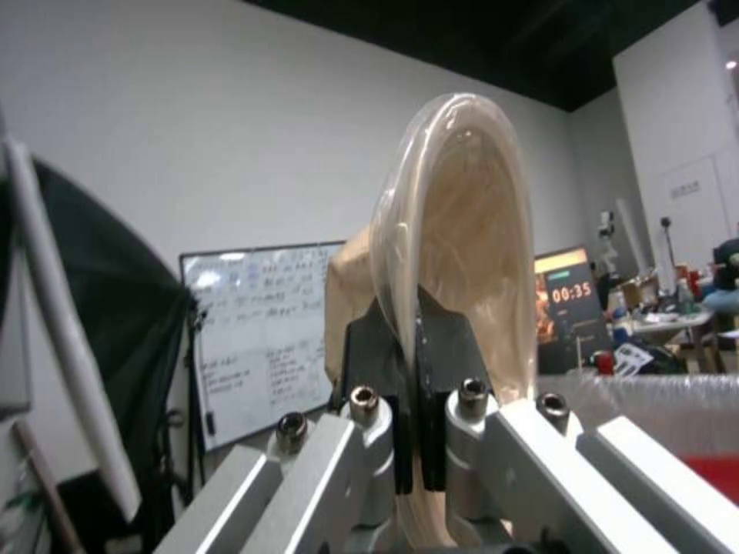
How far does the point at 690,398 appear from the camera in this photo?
0.390m

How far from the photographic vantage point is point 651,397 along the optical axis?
16.39 inches

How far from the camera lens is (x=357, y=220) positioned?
2.808 metres

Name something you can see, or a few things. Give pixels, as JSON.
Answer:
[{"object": "bowl", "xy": [462, 231]}]

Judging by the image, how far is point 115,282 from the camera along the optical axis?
0.983 metres

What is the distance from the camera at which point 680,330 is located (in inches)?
75.45

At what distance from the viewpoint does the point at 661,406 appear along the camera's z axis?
40.8cm

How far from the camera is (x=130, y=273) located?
1.024 metres

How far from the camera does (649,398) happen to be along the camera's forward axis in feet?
1.372

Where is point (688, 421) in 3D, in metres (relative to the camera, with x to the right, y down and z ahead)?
(0.335, 0.110, 0.389)
